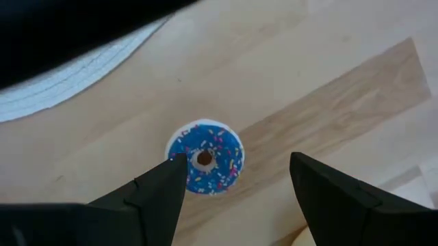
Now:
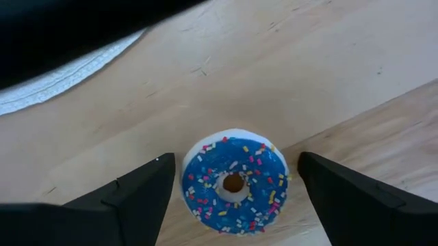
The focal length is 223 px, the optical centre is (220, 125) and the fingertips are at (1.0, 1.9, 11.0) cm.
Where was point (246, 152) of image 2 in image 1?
[211, 133]
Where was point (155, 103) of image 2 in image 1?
[144, 103]
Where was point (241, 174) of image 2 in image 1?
[210, 151]
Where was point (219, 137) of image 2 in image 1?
[192, 125]
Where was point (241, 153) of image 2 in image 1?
[208, 134]
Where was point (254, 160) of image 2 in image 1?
[217, 139]
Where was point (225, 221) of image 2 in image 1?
[200, 184]
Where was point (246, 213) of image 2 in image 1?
[214, 177]
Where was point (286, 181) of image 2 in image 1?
[241, 153]
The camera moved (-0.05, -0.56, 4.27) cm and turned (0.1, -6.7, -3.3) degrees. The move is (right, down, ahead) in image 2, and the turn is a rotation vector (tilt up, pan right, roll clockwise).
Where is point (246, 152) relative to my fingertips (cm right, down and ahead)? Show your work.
Same point in image 1: (211, 133)
Lens distortion: small
With the camera's turn undone = (211, 133) rotated by (-0.1, 6.7, 3.3) degrees = (237, 134)
Shift in y = 134 - 152 = -18 px
Pixels from centre = 134 - 125 = 9 px
Depth = (focal length × move down - pixels from centre × move ahead) / shift = (223 × (-0.56) - 9 × 4.27) / (-18) = (-124.88 - 38.43) / (-18) = -163.31 / (-18) = 9.1 cm
Right of the camera = (x - centre x) × depth / focal length = (246 - 220) × 9.1 / 223 = 1.1 cm
Down from the camera = (y - centre y) × depth / focal length = (152 - 125) × 9.1 / 223 = 1.1 cm
Offset = (right, down, depth) - fingertips = (1.1, 1.1, 9.1) - (1.0, 1.9, 11.0) = (0.1, -0.8, -1.9) cm
Would the fingertips close on that exact spot? maybe
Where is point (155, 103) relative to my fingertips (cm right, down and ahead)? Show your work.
Same point in image 1: (144, 103)
Lens distortion: small
With the camera's turn undone = (144, 103) rotated by (-0.1, 6.7, 3.3) degrees = (173, 101)
Shift in x = 173 - 155 = 18 px
Pixels from centre = 173 - 220 = -47 px
Depth = (focal length × move right - pixels from centre × move ahead) / shift = (223 × (-0.05) - (-47) × 4.27) / 18 = (-11.15 - (-200.69)) / 18 = 189.54 / 18 = 10.5 cm
Right of the camera = (x - centre x) × depth / focal length = (155 - 220) × 10.5 / 223 = -3.1 cm
Down from the camera = (y - centre y) × depth / focal length = (103 - 125) × 10.5 / 223 = -1.0 cm
Offset = (right, down, depth) - fingertips = (-3.1, -1.0, 10.5) - (1.0, 1.9, 11.0) = (-4.1, -2.9, -0.5) cm
Would the fingertips close on that exact spot? no
